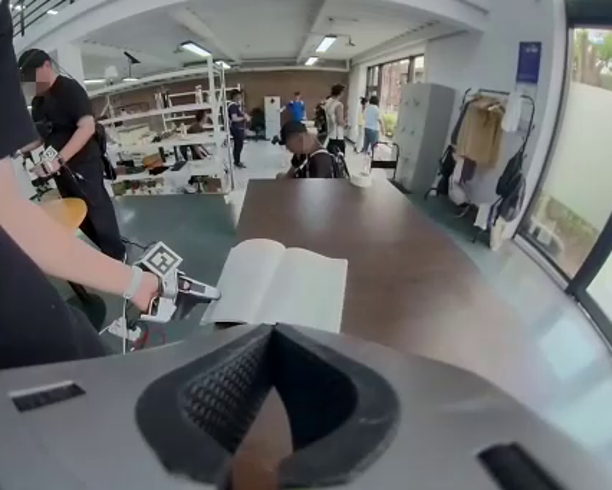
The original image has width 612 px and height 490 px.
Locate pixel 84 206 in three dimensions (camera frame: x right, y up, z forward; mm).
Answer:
(-1269, 189, 858)

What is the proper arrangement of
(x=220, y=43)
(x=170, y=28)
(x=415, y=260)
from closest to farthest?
(x=415, y=260)
(x=170, y=28)
(x=220, y=43)

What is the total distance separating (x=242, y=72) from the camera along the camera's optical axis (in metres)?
4.49

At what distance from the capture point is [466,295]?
21.70 inches

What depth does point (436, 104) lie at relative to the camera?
8.171ft

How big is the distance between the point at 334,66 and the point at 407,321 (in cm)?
647.9

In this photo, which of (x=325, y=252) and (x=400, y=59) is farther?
(x=400, y=59)

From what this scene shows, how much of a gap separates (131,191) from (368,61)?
6.20 meters

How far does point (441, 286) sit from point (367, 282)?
0.22 metres

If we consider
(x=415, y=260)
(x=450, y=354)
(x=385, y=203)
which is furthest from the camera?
(x=385, y=203)

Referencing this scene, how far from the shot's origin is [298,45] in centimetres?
400.0

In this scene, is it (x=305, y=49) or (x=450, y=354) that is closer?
(x=450, y=354)

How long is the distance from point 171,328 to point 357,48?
258.02 inches

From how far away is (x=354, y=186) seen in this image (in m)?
1.10

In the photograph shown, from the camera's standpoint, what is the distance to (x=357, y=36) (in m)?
3.33

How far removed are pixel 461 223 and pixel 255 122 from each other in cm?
536.8

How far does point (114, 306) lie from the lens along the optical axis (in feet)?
3.90

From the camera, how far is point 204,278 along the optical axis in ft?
5.13

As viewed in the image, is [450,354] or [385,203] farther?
[385,203]

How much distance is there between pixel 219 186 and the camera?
2788 millimetres

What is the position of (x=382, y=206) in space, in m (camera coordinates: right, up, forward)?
(0.343, 0.166, 0.941)

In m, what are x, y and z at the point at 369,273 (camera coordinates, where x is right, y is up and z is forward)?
(0.178, -0.081, 0.605)

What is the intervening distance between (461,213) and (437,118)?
1387 mm
